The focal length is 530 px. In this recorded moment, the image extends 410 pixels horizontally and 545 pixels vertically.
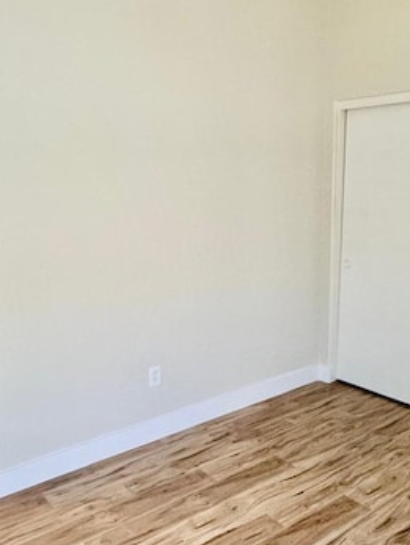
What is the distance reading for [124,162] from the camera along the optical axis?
113 inches

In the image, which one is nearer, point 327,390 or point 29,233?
point 29,233

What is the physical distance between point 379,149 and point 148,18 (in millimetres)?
1794

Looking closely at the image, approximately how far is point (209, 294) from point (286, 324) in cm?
80

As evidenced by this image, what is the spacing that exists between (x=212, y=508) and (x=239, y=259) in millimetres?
1542

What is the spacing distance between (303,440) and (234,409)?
56 centimetres

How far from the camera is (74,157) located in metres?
2.69

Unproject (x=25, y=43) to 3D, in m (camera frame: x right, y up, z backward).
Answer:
(-0.87, 1.11, -2.45)

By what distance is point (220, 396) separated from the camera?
3575mm

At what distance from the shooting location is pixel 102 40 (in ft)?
8.85

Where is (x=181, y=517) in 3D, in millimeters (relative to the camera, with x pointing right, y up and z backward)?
(-123, -1165, -2559)

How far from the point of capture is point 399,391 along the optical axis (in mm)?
3750

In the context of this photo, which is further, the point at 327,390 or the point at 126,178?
the point at 327,390

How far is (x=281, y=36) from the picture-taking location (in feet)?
11.5

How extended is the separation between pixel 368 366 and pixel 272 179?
5.04 feet

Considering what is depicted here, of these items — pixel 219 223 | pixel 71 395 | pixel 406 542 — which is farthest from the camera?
pixel 219 223

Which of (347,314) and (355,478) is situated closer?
(355,478)

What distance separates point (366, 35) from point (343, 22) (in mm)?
232

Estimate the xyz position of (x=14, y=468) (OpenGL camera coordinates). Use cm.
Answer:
(-99, -101, -271)

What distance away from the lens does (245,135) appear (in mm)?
3418

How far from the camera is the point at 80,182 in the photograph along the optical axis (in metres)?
2.73

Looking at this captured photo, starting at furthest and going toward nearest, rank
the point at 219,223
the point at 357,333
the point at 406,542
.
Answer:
the point at 357,333 > the point at 219,223 > the point at 406,542

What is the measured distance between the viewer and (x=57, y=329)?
2.76 meters
